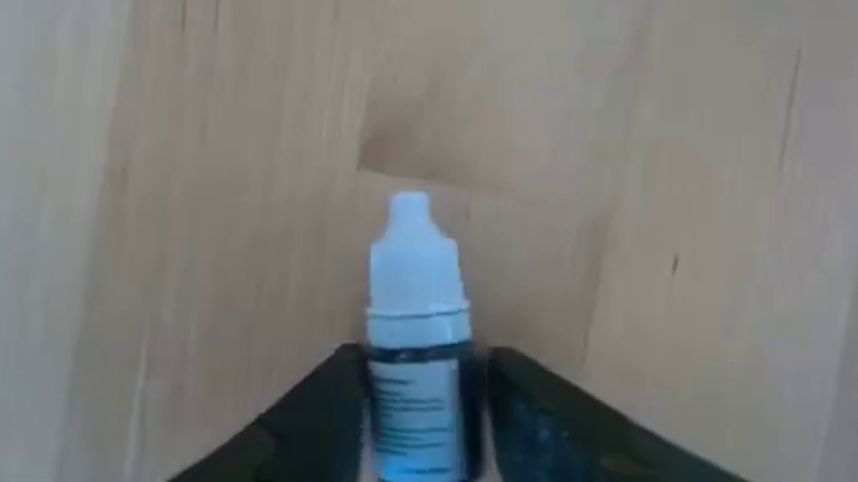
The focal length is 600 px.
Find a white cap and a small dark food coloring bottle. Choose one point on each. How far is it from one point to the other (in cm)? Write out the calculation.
White cap: at (417, 286), depth ≈ 9.2 cm
Small dark food coloring bottle: at (420, 355), depth ≈ 9.1 cm
Difference across the image ≈ 1.1 cm
Depth difference = 9.2 − 9.1 = 0.1 cm
Straight-line distance = √(difference across the image² + depth difference²) = √(1.1² + 0.1²) = 1.1 cm
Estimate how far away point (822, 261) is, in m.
0.106
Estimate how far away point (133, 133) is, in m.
0.107
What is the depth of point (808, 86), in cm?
10.5
